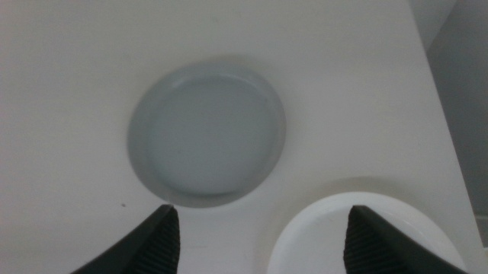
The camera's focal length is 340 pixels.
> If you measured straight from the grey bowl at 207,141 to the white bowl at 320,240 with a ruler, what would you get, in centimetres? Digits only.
17.0
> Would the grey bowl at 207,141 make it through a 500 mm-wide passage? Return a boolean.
True
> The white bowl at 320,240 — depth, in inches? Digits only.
14.4
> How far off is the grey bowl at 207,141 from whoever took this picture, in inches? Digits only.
16.4
